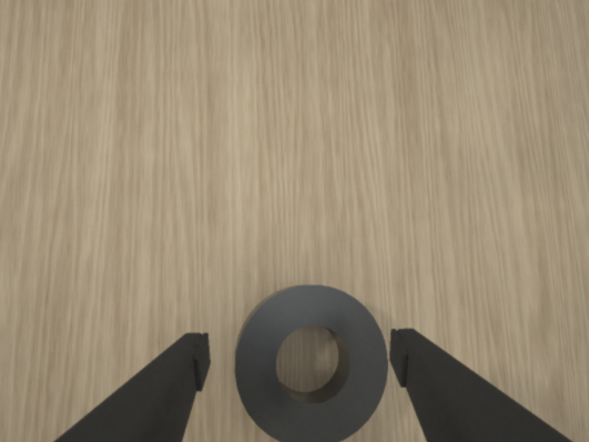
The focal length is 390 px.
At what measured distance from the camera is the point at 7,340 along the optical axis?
0.542 feet

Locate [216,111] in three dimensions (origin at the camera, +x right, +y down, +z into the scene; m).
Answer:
(-0.039, -0.055, 0.197)

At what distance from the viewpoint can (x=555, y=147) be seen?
0.737 ft

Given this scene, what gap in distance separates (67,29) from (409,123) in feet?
0.590

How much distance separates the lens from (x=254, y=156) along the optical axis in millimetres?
196

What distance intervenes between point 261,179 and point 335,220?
42 mm

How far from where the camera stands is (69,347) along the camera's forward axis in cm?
16.8

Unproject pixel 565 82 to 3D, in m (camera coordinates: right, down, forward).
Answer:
(0.160, -0.082, 0.233)

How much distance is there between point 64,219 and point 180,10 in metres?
0.120

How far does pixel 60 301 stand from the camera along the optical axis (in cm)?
17.1

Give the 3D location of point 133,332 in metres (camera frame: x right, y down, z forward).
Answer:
(-0.072, 0.050, 0.173)

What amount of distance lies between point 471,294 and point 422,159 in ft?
0.246

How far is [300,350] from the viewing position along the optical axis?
0.183 metres

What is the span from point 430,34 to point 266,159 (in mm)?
121

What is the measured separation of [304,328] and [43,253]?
0.122m

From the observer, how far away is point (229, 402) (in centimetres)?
17.5

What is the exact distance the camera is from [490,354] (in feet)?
0.649

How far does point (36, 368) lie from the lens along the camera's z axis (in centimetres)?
16.5
